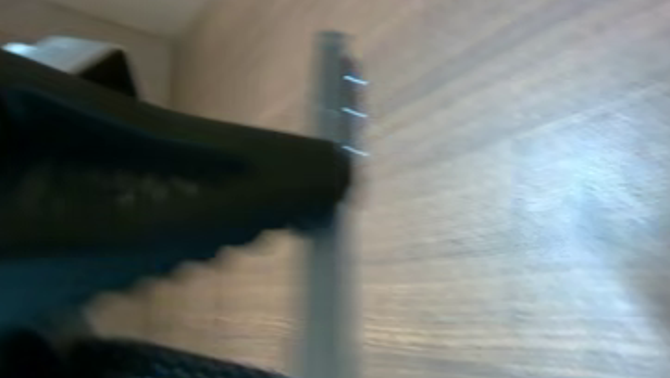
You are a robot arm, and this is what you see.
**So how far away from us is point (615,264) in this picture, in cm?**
22 cm

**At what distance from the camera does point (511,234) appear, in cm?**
26 cm

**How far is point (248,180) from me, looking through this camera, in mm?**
96 mm

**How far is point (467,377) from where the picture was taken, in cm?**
27 cm

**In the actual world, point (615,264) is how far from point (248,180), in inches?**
7 in

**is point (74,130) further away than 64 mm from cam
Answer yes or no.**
yes

